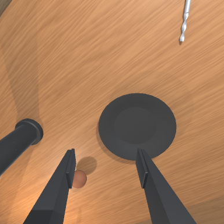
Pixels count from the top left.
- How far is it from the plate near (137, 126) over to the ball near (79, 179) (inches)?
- Roughly 9.9 inches.
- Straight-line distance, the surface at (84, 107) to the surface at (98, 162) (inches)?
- Roughly 7.7 inches.
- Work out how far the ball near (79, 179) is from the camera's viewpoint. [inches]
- Roughly 18.5 inches.
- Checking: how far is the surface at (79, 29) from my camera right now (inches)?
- Roughly 14.0 inches.
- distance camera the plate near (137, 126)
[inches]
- Roughly 16.9 inches.
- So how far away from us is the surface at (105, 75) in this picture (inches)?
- Roughly 15.3 inches.
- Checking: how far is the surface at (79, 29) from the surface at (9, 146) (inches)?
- Roughly 13.1 inches.
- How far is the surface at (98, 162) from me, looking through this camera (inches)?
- Roughly 19.6 inches.
